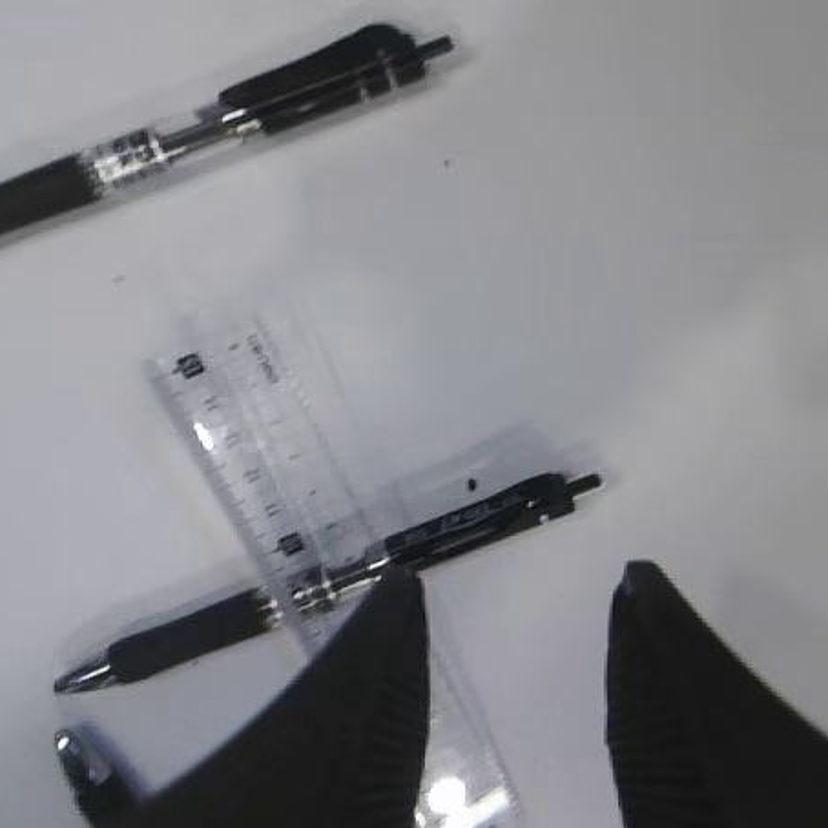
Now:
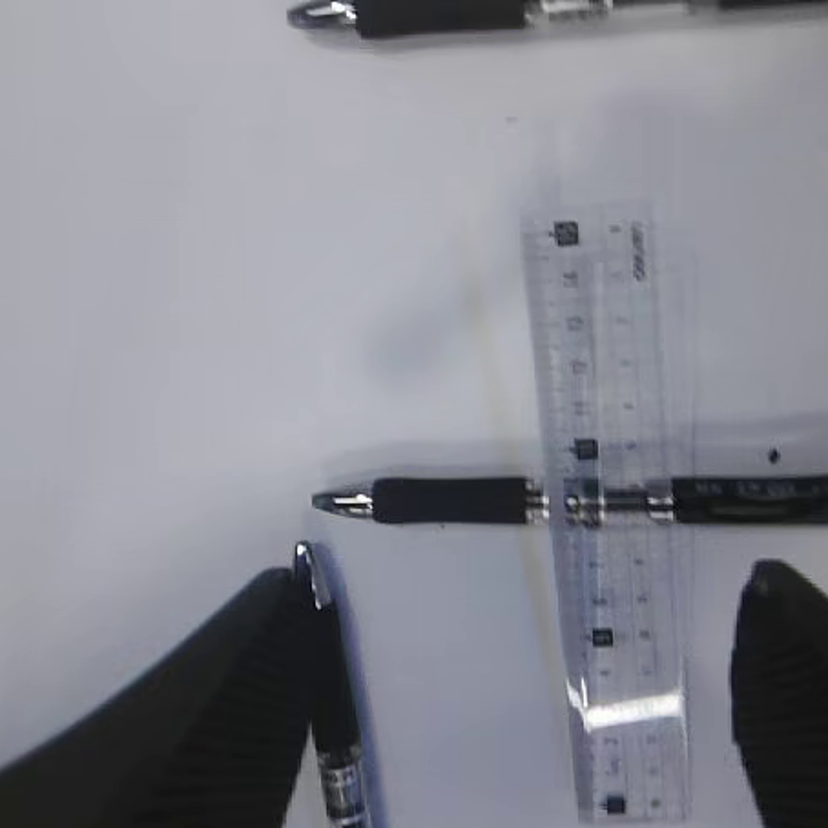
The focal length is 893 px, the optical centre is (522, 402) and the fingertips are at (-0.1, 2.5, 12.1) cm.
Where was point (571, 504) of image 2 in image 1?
[299, 597]
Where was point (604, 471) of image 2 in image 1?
[318, 556]
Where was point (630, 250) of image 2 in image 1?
[255, 361]
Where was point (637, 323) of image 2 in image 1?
[289, 420]
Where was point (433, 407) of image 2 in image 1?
[141, 559]
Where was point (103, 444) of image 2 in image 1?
out of view
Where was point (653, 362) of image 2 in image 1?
[319, 447]
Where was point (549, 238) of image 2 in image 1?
[176, 374]
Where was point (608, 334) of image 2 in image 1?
[267, 438]
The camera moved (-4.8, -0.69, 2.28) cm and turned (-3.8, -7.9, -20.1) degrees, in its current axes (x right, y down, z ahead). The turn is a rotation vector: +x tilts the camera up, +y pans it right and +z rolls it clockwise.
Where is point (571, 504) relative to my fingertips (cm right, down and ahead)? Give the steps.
Match in image 1: (299, 597)
Lens distortion: small
Without the rotation = (299, 597) rotated by (3.8, 7.9, 20.1) degrees = (384, 468)
Shift in x = 384 - 571 = -187 px
Pixels from centre = 384 - 522 = -138 px
Depth = (focal length × move right - pixels from centre × move ahead) / shift = (893 × (-4.8) - (-138) × 2.28) / (-187) = (-4286.4 - (-314.64)) / (-187) = -3971.76 / (-187) = 21.2 cm
Right of the camera = (x - centre x) × depth / focal length = (571 - 522) × 21.2 / 893 = 1.2 cm
Down from the camera = (y - centre y) × depth / focal length = (504 - 402) × 21.2 / 893 = 2.4 cm
Offset = (right, down, depth) - fingertips = (1.2, 2.4, 21.2) - (-0.1, 2.5, 12.1) = (1.3, -0.1, 9.1) cm
Is that point where the fingertips would close? no
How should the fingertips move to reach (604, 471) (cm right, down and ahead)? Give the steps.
Match in image 1: (318, 556)
Lens distortion: small
Without the rotation = (318, 556) rotated by (3.8, 7.9, 20.1) degrees = (414, 438)
Shift in x = 414 - 604 = -190 px
Pixels from centre = 414 - 522 = -108 px
Depth = (focal length × move right - pixels from centre × move ahead) / shift = (893 × (-4.8) - (-108) × 2.28) / (-190) = (-4286.4 - (-246.24)) / (-190) = -4040.16 / (-190) = 21.3 cm
Right of the camera = (x - centre x) × depth / focal length = (604 - 522) × 21.3 / 893 = 2.0 cm
Down from the camera = (y - centre y) × depth / focal length = (471 - 402) × 21.3 / 893 = 1.6 cm
Offset = (right, down, depth) - fingertips = (2.0, 1.6, 21.3) - (-0.1, 2.5, 12.1) = (2.1, -0.9, 9.2) cm
Is that point where the fingertips would close? no
